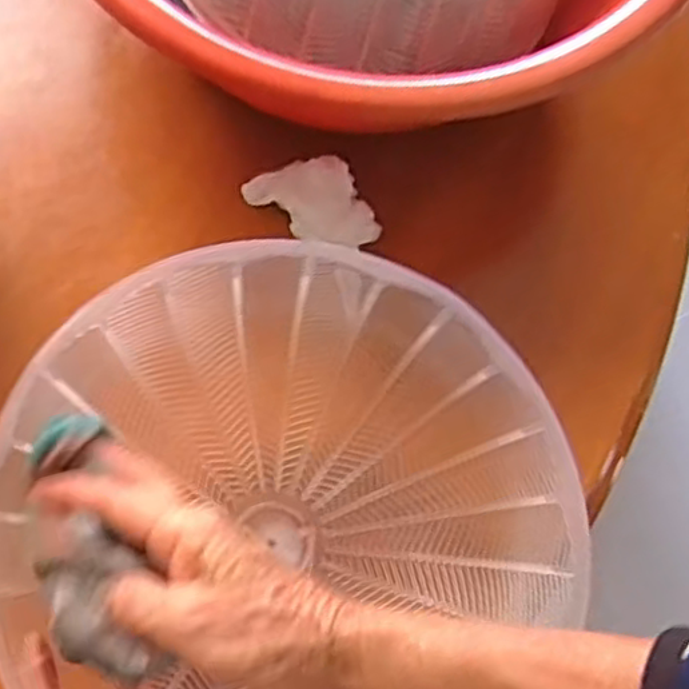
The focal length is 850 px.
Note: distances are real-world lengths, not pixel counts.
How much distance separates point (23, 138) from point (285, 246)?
234 millimetres

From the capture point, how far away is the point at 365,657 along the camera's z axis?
0.304 meters

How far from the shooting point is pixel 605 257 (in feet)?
1.792

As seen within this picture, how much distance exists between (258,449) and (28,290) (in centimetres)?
16.7

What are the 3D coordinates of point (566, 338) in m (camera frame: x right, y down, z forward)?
(0.136, -0.001, 0.545)

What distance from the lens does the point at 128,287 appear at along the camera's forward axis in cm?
36.7

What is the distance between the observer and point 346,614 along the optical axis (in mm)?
313

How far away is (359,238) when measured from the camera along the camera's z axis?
502 millimetres

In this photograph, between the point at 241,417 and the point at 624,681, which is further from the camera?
the point at 241,417

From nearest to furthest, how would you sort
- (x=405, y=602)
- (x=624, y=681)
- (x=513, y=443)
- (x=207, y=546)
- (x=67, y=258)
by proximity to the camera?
(x=624, y=681) → (x=207, y=546) → (x=513, y=443) → (x=405, y=602) → (x=67, y=258)

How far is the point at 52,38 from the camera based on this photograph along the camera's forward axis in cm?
53.8

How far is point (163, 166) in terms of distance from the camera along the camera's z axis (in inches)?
20.55

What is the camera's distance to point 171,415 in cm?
44.0

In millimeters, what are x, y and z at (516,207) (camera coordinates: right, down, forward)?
(107, -83, 567)

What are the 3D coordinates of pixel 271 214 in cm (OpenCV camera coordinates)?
(-4.4, -7.4, 51.3)

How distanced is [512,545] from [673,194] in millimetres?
258

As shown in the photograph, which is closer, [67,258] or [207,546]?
[207,546]

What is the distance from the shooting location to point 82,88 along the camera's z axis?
53.2cm

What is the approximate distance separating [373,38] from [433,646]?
12.40 inches

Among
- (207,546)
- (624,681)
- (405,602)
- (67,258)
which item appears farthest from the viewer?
(67,258)

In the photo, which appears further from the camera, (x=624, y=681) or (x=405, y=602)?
(x=405, y=602)

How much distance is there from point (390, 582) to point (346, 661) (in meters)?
0.141

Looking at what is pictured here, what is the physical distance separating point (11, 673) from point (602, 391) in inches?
14.46
